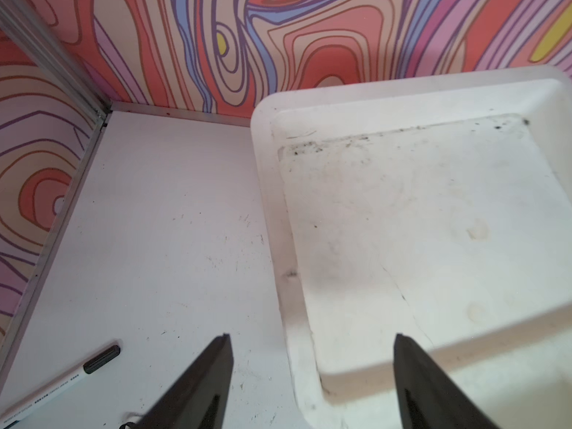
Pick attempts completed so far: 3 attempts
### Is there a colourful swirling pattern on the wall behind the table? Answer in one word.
Yes

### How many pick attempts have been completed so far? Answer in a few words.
3 attempts

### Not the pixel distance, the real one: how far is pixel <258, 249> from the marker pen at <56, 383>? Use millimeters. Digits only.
298

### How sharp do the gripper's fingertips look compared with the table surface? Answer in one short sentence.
The fingertips look blurry, while the table surface is sharper.

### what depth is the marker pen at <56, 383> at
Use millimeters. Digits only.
353

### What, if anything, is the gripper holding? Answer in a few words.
Nothing

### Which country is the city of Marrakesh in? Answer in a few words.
Morocco

